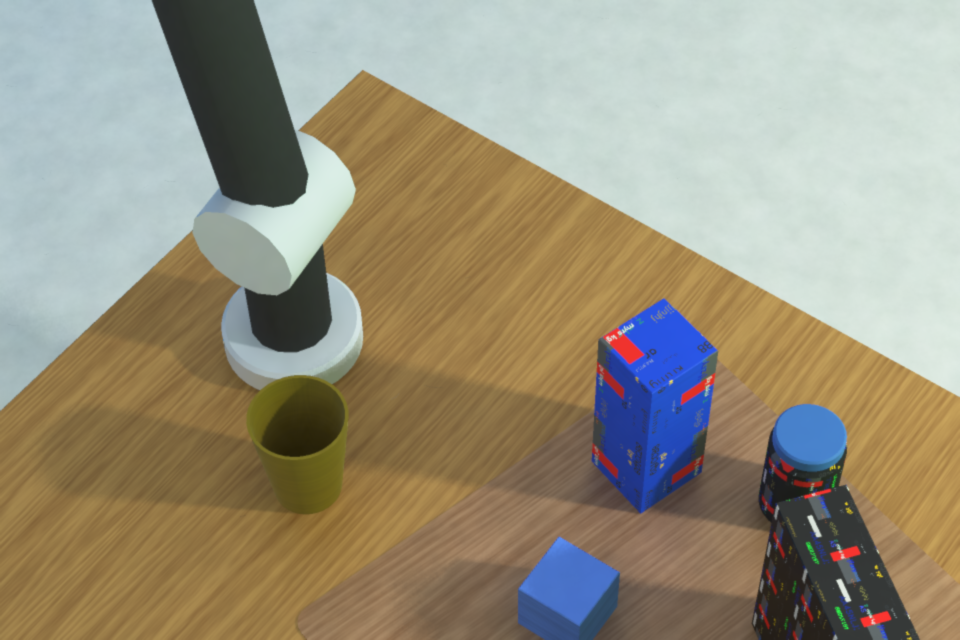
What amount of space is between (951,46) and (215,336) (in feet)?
5.150

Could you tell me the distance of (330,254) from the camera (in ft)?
6.620

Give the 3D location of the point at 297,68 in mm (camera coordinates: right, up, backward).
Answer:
(-281, 387, -3091)

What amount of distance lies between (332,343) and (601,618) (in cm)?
37.9

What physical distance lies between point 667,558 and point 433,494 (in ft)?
0.730

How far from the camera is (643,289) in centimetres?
198.6

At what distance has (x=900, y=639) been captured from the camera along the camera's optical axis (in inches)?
60.03

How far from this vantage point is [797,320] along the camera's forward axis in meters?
1.960

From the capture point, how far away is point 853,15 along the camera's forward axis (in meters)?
3.142

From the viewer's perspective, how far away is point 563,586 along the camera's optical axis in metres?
1.715

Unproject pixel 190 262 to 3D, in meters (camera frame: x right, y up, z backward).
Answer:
(-0.291, 0.058, -2.014)

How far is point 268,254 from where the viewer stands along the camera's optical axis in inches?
68.69

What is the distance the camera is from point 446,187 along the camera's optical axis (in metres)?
2.068

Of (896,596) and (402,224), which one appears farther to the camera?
(402,224)

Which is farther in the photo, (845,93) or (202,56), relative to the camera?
(845,93)

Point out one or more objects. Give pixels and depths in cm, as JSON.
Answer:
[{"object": "cube", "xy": [568, 594], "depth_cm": 171.0}, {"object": "cup", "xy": [300, 431], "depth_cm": 184.2}]

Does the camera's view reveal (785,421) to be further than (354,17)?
No

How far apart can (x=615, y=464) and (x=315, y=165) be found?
382 mm
